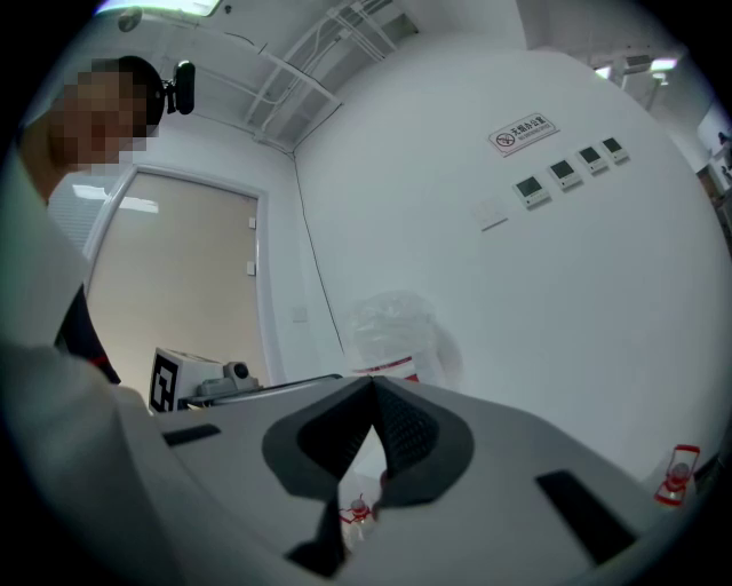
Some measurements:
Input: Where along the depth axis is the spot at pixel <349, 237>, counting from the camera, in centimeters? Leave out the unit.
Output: 77.4
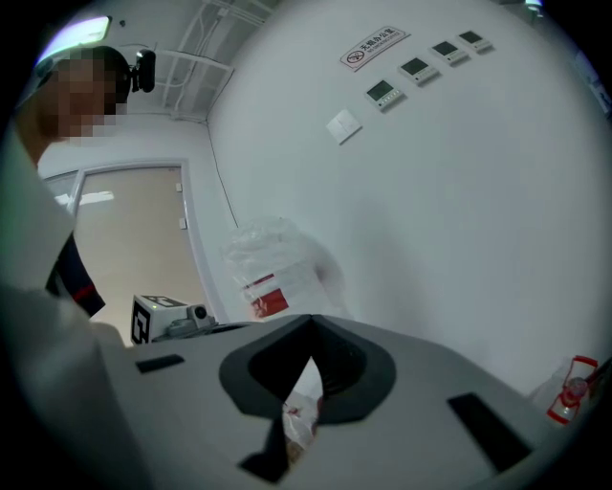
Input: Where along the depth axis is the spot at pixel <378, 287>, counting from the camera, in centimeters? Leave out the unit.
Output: 37.9
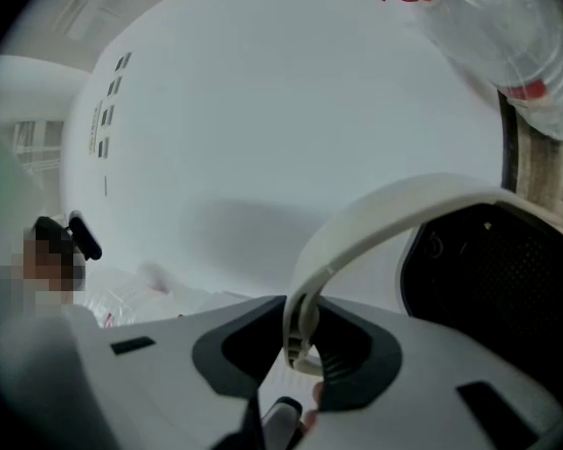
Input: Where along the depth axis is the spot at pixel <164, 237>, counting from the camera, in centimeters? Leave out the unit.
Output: 38.8
